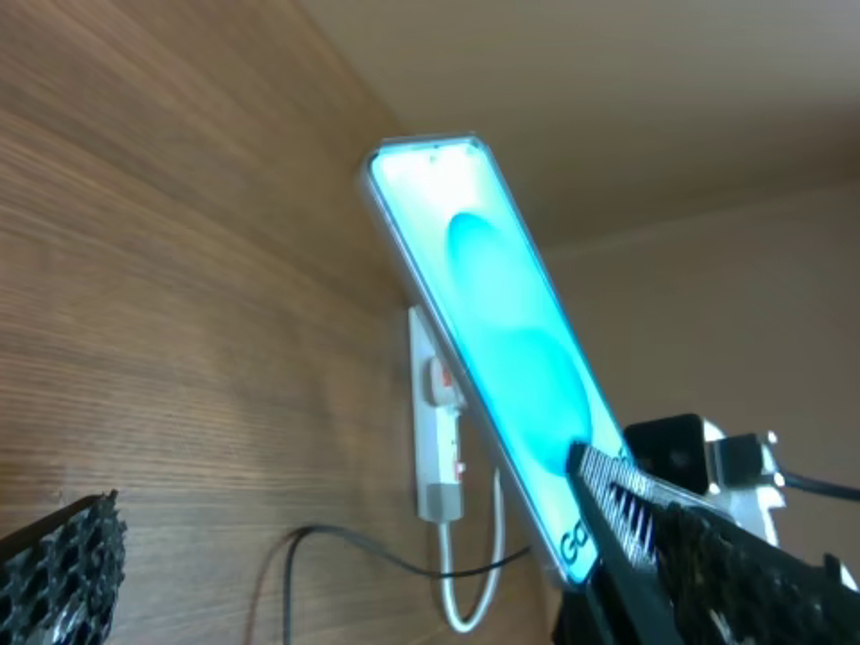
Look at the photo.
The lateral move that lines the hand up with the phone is 11 millimeters right.
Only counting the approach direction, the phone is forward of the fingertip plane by 115 millimeters.
